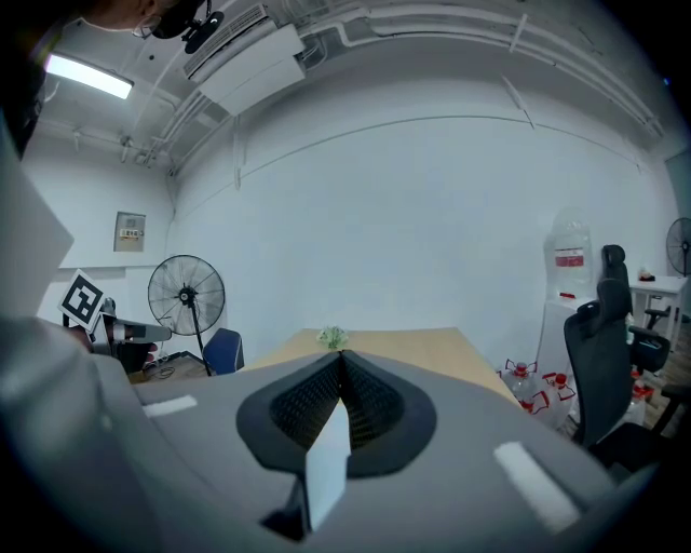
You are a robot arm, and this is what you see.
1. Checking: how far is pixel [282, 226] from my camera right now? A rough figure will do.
Its depth is about 121 centimetres.
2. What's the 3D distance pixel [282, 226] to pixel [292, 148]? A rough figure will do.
Somewhere around 74 centimetres.
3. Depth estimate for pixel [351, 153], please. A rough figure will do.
Close to 105 centimetres.
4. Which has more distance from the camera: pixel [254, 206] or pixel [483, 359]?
It's pixel [254, 206].
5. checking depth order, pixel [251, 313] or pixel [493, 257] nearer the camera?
The closer one is pixel [493, 257].
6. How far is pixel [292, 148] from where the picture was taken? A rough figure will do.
Depth: 120 centimetres.
